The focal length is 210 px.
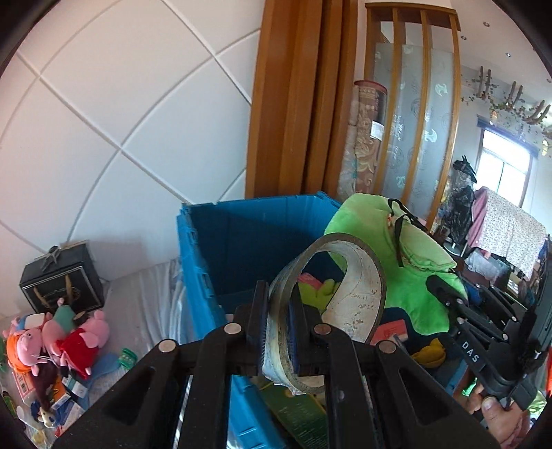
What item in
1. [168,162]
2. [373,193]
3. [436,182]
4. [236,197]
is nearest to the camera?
[168,162]

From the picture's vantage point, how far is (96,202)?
0.47 metres

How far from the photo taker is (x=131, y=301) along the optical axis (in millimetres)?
527

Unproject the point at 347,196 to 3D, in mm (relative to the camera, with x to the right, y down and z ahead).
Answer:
(375, -195, 1050)

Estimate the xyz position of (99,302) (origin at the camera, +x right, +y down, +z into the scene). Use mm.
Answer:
(-551, 216, 468)

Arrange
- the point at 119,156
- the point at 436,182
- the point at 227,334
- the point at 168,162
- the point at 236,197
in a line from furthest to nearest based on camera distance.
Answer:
the point at 436,182, the point at 236,197, the point at 168,162, the point at 119,156, the point at 227,334

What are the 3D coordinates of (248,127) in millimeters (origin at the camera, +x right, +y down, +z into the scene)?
(-102, -402, 729)

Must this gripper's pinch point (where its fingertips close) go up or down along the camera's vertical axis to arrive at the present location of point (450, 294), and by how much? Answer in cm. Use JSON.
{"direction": "down", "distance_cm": 2.0}

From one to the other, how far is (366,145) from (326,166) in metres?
0.31

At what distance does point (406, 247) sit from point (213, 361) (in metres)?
0.20

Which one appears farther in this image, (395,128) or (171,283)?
(395,128)

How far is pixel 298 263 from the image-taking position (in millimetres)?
118

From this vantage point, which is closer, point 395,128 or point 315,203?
point 315,203

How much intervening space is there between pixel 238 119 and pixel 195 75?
0.24 m

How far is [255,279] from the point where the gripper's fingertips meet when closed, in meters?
0.54

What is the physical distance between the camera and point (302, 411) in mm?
195

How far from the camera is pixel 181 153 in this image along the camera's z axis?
24.10 inches

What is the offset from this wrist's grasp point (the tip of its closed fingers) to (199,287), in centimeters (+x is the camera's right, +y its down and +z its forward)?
(-9.5, 3.4, 12.0)

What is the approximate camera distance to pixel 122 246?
0.59 meters

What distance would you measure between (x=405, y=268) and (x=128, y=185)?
0.71 m

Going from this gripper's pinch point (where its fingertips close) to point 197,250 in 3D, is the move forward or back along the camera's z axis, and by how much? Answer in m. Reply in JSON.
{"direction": "forward", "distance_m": 0.181}

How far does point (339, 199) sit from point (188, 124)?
0.80 metres

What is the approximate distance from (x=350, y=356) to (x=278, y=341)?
47mm

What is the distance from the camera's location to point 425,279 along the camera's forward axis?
172 millimetres

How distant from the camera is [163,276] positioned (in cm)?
64.6

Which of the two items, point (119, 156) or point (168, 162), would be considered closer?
point (119, 156)

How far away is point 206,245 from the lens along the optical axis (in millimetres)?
541
